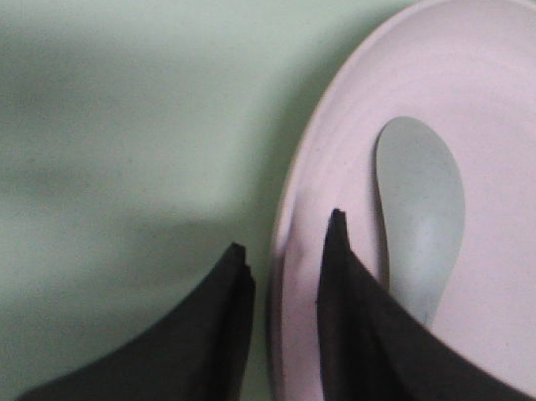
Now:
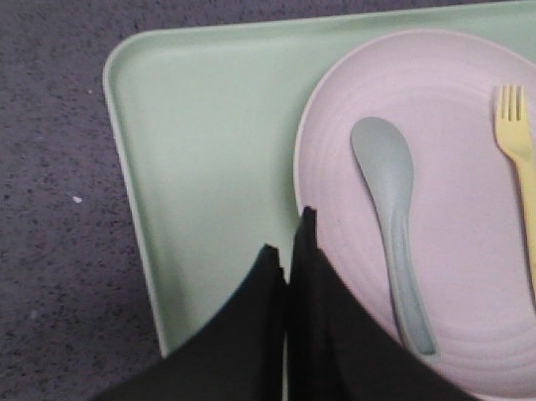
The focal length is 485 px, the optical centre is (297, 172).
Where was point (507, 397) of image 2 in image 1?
out of view
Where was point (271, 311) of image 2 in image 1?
on the gripper
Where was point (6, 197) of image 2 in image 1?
out of view
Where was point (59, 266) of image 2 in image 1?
out of view
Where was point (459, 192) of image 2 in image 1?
[498, 274]
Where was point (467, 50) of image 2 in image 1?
out of view
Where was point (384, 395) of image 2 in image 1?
on the gripper
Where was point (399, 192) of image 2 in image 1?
[430, 266]
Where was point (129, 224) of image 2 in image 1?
out of view
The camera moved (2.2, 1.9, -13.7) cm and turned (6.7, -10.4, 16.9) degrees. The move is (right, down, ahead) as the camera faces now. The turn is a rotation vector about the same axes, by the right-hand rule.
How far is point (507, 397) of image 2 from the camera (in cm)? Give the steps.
In image 1: out of view, so can't triangulate
Estimated depth ≈ 23.9 cm
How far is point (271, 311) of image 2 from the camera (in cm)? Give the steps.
In image 1: it moves with the camera, so can't triangulate
Estimated depth ≈ 9.2 cm
